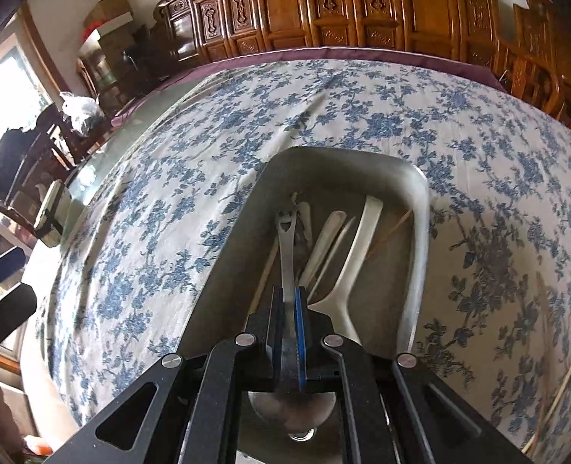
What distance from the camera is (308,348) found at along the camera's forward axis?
0.077 m

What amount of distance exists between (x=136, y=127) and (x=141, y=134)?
9.5cm

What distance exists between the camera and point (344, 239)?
187 millimetres

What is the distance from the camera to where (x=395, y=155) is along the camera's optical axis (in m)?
0.230

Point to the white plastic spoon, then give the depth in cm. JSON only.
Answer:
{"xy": [353, 269], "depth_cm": 16.0}

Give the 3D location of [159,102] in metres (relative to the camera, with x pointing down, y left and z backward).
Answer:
(-0.391, 0.380, -0.556)

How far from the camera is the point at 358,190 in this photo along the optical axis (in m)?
0.194

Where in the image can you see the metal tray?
(416, 254)

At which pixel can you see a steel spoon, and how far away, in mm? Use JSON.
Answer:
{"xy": [286, 254], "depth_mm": 155}

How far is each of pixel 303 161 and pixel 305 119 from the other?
14.7 centimetres

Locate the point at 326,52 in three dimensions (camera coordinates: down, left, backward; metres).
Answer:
(-0.771, -0.171, -0.780)

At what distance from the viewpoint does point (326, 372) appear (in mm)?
67

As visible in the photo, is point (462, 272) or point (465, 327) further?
point (462, 272)

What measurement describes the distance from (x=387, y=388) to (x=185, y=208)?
0.262 metres

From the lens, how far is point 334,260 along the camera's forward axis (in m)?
0.180

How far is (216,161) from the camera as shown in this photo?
0.287 m

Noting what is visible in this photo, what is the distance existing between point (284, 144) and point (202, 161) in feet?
0.372

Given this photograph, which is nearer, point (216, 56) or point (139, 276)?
point (139, 276)

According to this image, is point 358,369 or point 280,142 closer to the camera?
point 358,369

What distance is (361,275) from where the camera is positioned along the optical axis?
17.0 centimetres
